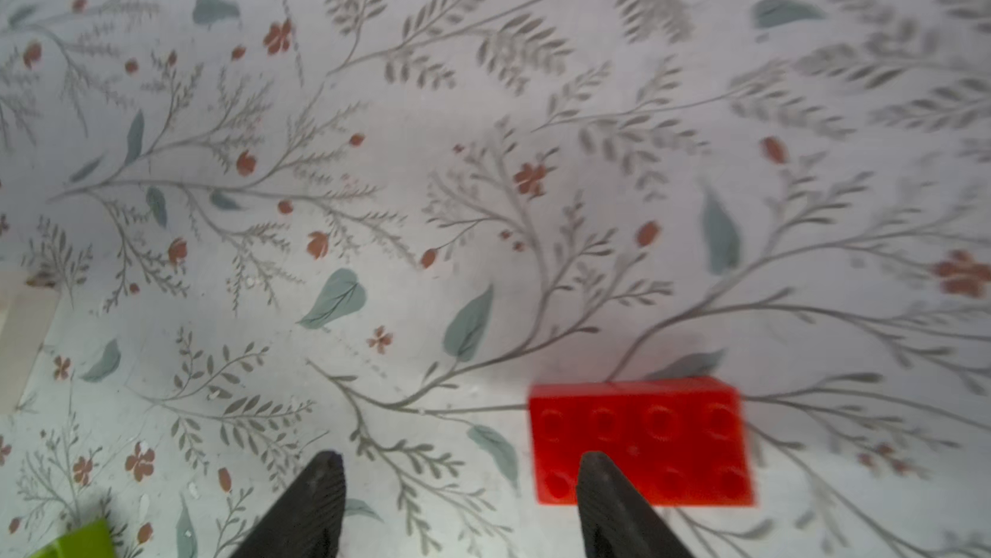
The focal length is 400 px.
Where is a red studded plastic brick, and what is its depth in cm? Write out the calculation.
Location: (664, 426)
Edge pixels: (534, 450), (743, 440)
Size in the image = sqrt((743 - 534)^2 + (450 - 440)^2) = 209 px
Actual size ≈ 6.0 cm
Depth = focal length * actual size / size in the image = 400 * 6.0 / 209 = 11.5 cm
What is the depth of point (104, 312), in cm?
20.6
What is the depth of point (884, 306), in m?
0.129
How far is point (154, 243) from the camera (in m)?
0.203
